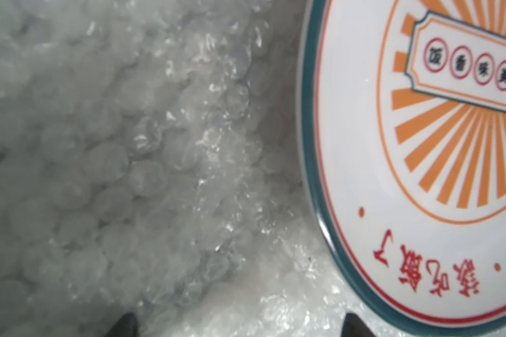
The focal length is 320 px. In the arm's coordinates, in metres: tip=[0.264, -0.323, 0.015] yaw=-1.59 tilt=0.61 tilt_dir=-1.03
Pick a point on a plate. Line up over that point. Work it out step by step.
Plate: at (471, 90)
Spot straight below the gripper: (220, 315)
Error right in the picture ~ 0.097 m
Error up in the picture ~ 0.063 m
Picture right, in the arm's axes = (cos(yaw), sin(yaw)) = (cos(-1.59), sin(-1.59)) = (-0.019, -1.000)
Picture up, in the arm's axes = (-sin(yaw), cos(yaw)) = (1.000, -0.019)
Move = error right * picture right + error up * picture up = 0.097 * (-0.019, -1.000) + 0.063 * (1.000, -0.019) = (0.061, -0.098) m
Target = tip + move = (0.264, -0.323) + (0.061, -0.098) = (0.325, -0.421) m
Distance to move = sqrt(0.061**2 + (-0.098)**2) = 0.115 m
Lined up before the move (within 0.02 m)? 0.115 >= 0.02, so no
